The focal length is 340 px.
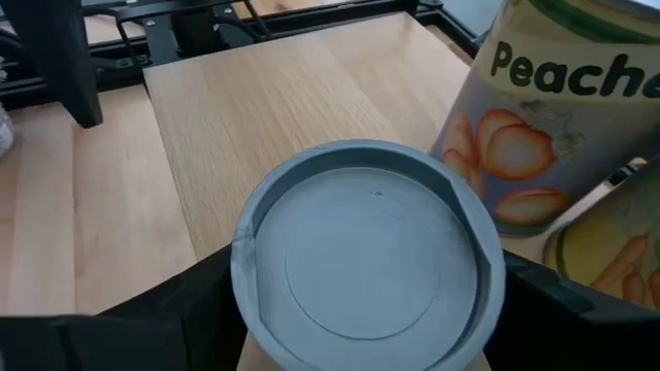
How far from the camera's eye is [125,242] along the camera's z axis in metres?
0.28

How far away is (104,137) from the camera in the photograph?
34.4 centimetres

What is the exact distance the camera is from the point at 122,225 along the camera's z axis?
0.953ft

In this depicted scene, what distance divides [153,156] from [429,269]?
32.6cm

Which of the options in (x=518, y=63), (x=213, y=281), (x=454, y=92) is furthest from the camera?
(x=454, y=92)

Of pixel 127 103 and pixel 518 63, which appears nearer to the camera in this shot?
pixel 518 63

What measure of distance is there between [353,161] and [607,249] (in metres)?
0.10

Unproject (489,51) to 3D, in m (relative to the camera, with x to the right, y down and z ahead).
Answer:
(0.055, -0.047, 0.113)

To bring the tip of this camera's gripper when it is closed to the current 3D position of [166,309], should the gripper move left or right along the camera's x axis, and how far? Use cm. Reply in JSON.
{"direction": "left", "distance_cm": 3.9}

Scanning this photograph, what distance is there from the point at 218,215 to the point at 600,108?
0.14 metres

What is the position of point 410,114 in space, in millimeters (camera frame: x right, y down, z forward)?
(46, -40, 183)

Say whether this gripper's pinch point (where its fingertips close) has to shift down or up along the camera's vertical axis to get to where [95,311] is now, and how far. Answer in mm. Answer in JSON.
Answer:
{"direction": "down", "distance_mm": 75}

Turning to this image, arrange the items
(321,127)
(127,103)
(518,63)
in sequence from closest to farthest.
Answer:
(518,63) → (321,127) → (127,103)

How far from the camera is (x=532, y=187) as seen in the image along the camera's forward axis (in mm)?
124

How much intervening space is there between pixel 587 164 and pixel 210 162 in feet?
0.49

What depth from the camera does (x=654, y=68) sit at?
0.08m

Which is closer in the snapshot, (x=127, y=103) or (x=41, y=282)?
(x=41, y=282)

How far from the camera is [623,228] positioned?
108 millimetres

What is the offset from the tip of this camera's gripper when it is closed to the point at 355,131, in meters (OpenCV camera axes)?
(0.004, -0.048, 0.064)

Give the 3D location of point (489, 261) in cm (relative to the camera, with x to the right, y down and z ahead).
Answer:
(3.8, 1.7, 7.7)

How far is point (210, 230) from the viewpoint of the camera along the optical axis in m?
0.14

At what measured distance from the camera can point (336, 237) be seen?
3.40 inches

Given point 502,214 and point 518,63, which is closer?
point 518,63

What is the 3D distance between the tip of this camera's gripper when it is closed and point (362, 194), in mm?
24

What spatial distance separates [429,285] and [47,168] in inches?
14.92

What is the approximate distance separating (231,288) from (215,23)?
41.1cm

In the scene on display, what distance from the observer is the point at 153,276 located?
0.27 m
